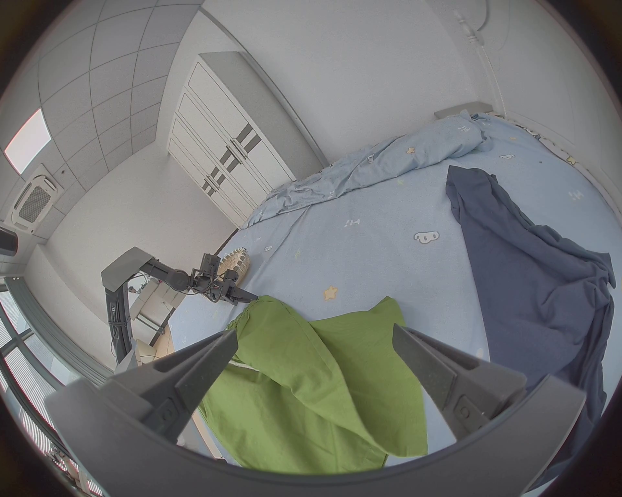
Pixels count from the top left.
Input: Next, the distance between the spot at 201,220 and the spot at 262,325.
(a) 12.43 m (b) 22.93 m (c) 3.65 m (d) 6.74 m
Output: c
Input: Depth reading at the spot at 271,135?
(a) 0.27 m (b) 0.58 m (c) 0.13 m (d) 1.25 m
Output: d
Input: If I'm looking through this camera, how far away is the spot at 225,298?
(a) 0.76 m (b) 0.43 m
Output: b
